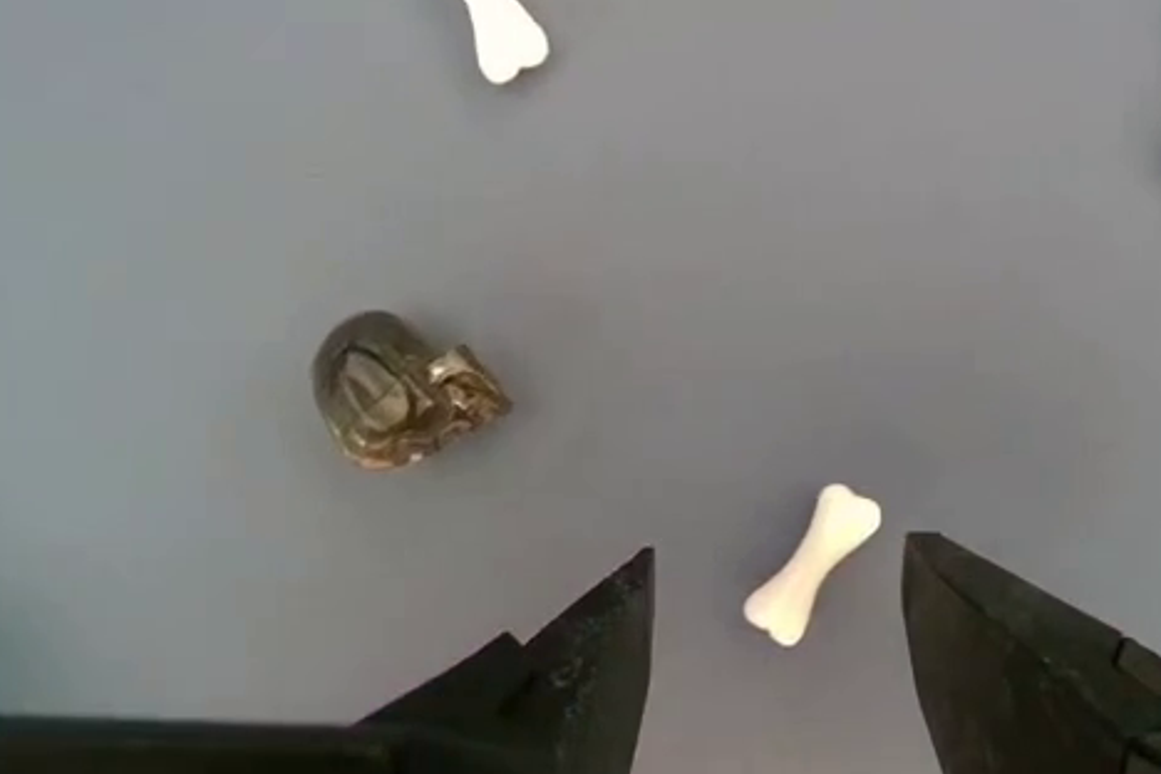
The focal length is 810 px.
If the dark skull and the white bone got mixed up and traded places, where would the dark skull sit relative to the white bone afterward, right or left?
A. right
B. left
A
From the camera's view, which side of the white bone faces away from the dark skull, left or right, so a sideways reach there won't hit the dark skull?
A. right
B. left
A
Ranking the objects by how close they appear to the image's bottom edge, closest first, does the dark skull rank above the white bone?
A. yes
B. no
B
